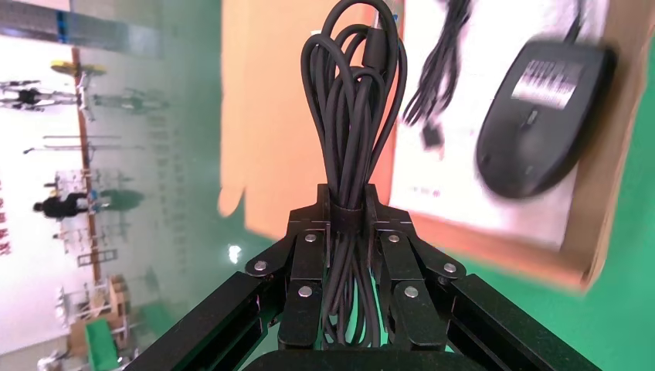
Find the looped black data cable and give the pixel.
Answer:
(351, 116)

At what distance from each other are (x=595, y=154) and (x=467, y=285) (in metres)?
0.179

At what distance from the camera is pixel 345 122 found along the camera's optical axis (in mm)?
144

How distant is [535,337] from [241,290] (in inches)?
3.03

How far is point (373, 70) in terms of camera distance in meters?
0.135

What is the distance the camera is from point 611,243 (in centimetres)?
22.2

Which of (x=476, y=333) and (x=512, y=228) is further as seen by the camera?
(x=512, y=228)

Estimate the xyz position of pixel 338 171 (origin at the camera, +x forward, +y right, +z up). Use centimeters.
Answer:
(15.2, 0.5, 0.8)

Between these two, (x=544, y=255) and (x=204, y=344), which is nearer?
(x=204, y=344)

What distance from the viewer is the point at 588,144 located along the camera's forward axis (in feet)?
0.702

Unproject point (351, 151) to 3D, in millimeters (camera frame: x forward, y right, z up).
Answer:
(143, 10, 16)

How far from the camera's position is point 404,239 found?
0.121 m

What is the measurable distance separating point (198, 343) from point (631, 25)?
0.266 m

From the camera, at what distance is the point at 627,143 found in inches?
7.99

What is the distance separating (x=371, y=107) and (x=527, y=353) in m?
0.103

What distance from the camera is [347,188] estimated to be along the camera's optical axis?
0.151 metres

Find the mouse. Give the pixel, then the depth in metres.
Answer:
[541,116], 0.209 metres

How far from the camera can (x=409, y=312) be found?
85 mm

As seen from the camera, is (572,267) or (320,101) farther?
(572,267)
